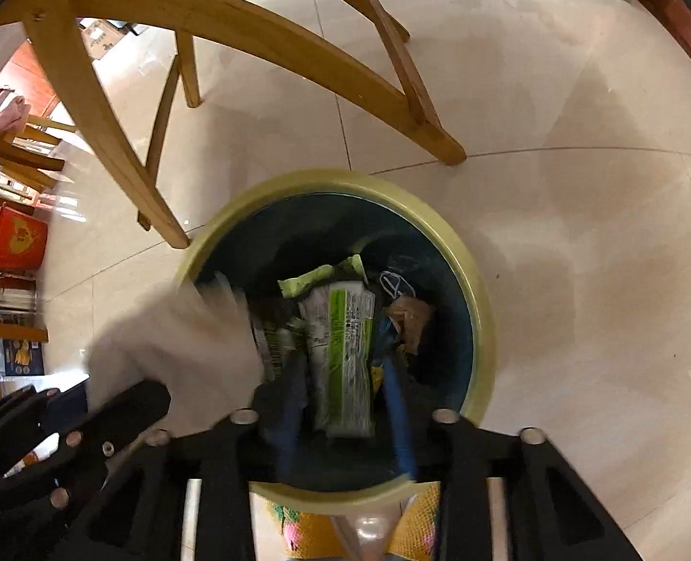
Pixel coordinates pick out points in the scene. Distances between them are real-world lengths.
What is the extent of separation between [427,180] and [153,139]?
1.583 ft

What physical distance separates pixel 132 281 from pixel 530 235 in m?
0.907

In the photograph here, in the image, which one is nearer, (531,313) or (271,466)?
(271,466)

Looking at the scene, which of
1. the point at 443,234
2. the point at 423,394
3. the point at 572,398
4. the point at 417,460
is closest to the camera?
the point at 417,460

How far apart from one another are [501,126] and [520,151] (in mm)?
60

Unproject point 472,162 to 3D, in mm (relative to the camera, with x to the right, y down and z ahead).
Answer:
(226, -210, 464)

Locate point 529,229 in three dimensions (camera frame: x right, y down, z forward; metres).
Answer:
(0.315, -0.089, 0.434)

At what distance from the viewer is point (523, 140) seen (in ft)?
1.461

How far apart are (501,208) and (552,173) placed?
145mm

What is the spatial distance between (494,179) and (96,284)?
3.599 feet

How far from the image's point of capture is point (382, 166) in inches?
19.76

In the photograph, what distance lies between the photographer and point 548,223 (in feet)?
1.397

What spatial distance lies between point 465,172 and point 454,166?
0.023 meters

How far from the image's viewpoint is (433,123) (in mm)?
357

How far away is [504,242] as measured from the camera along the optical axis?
44.2 centimetres

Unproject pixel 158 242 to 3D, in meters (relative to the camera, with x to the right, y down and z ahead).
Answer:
(-0.460, -0.096, 0.622)

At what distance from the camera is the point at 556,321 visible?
1.337ft

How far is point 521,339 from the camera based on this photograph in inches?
16.50

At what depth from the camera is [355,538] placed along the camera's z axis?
415 mm

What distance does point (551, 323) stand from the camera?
1.343 ft

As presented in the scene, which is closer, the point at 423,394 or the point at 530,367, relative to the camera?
the point at 423,394

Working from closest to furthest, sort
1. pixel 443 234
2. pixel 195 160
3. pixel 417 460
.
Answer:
pixel 417 460 → pixel 443 234 → pixel 195 160

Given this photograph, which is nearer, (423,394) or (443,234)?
(423,394)
